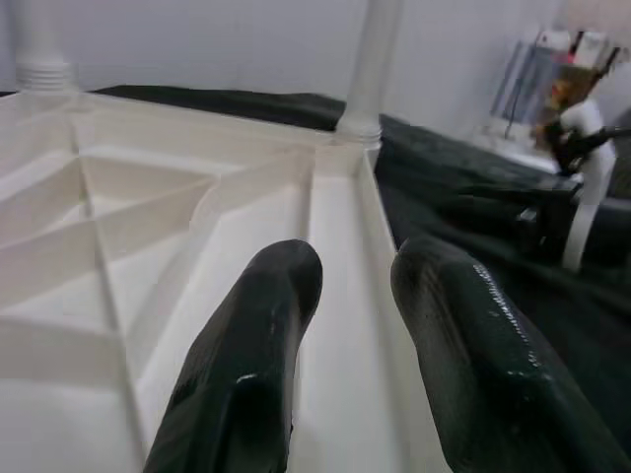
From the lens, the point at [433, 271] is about 0.075 meters away.
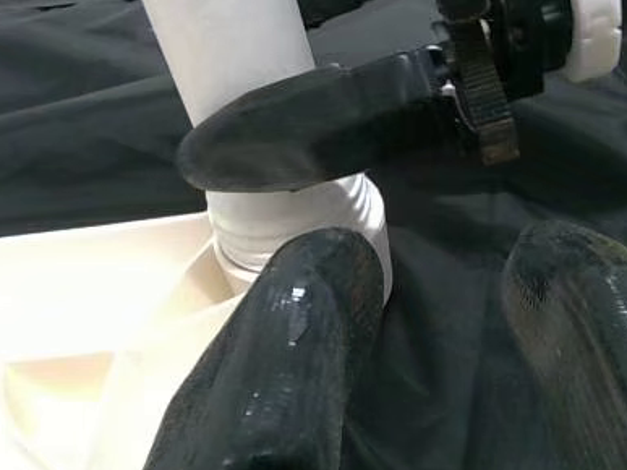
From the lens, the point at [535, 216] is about 0.250 meters away.
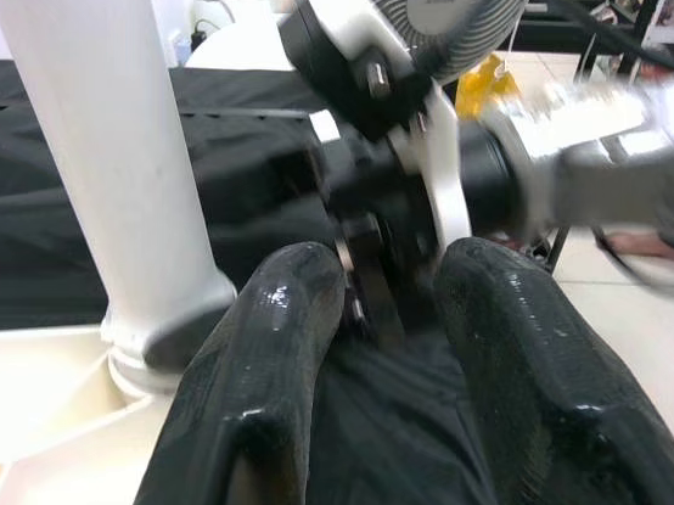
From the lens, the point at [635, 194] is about 0.183 meters away.
